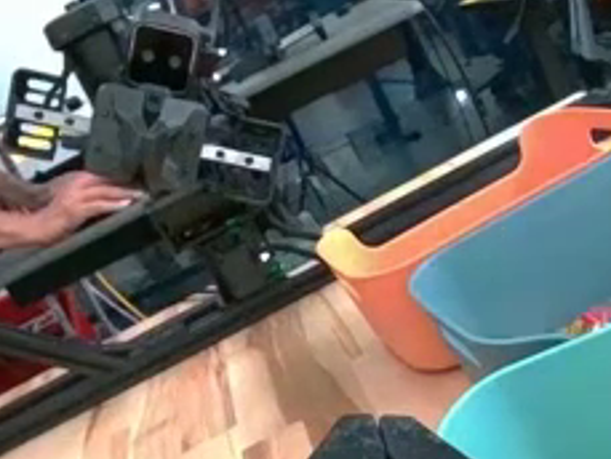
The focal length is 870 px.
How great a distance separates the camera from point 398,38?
1250 millimetres

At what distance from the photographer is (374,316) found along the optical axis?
0.53m

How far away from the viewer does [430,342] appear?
0.51m

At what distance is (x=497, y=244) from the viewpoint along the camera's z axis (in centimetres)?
47.9

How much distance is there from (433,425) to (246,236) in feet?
1.09

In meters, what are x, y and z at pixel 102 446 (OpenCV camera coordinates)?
(-0.158, 0.169, 0.663)

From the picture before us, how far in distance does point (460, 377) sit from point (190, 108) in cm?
24.5

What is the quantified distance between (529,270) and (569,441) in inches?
6.75

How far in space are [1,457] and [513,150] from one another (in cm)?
54.2

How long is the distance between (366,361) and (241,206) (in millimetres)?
227

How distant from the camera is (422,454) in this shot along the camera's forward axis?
0.298 feet

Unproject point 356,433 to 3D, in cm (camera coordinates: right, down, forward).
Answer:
(0.6, 2.3, 9.8)

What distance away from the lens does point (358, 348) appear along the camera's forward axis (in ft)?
2.00

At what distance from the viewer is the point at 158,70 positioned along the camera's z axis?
0.62 m

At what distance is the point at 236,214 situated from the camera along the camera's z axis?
755 millimetres

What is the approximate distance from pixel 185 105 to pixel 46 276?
2.605 feet

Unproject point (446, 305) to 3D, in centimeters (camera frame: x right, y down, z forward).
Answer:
(7.6, 4.1, 46.5)

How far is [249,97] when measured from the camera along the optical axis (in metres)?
1.25
